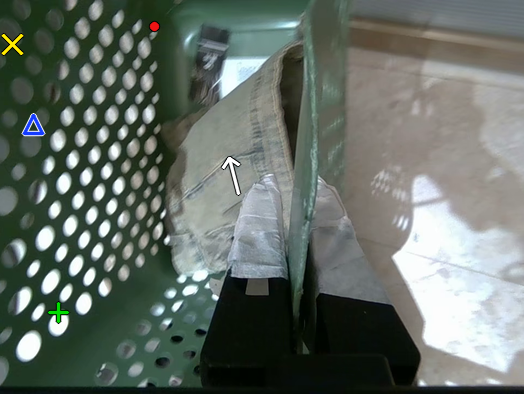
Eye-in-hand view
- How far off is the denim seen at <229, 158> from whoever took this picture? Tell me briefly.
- It's about 24.9 cm away.
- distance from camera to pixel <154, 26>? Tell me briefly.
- 31.5 cm or so.
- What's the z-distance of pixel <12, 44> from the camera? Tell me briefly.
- About 19.9 cm from the camera.
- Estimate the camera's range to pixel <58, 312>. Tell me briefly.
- Approximately 23.9 cm.
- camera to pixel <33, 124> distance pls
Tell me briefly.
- The camera is 21.4 cm from pixel <33, 124>.
